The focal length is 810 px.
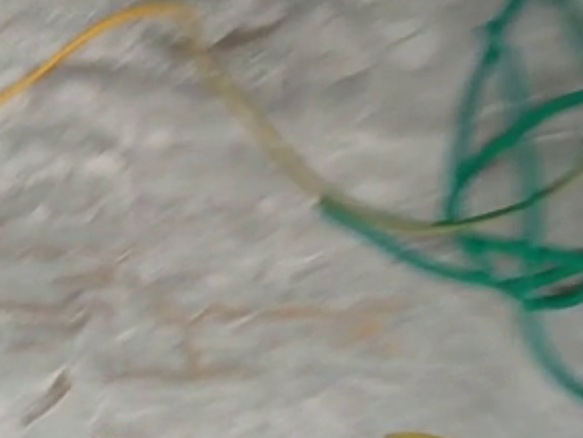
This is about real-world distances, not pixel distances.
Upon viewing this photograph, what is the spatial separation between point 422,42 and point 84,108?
0.098 meters

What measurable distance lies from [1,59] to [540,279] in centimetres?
16.5

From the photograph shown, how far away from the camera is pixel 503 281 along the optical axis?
19.2 centimetres

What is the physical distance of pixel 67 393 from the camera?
0.241 m

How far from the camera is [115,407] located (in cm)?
23.5

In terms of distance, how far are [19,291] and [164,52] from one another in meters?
0.087

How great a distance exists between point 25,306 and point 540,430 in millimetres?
149

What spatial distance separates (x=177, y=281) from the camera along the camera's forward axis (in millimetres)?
223

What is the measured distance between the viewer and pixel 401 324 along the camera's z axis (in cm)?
20.2

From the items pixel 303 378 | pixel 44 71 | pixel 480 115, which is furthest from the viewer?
pixel 44 71

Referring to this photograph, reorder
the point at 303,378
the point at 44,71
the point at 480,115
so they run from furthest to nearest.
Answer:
the point at 44,71 > the point at 303,378 > the point at 480,115

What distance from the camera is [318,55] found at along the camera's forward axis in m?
0.202

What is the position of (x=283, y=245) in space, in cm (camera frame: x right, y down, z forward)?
(-0.2, 0.7, 21.1)

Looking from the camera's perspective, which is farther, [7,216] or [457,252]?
[7,216]

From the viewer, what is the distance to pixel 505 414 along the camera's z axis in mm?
195

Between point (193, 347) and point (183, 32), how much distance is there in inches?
3.39

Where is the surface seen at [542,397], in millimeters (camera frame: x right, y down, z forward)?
(57, 41, 191)

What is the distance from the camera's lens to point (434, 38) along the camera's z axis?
0.191m

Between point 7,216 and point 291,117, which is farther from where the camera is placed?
point 7,216

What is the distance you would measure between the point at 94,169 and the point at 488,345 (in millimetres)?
117

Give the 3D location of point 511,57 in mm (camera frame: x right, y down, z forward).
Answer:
(50, -37, 185)

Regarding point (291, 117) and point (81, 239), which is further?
point (81, 239)

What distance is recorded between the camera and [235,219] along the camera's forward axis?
215 millimetres
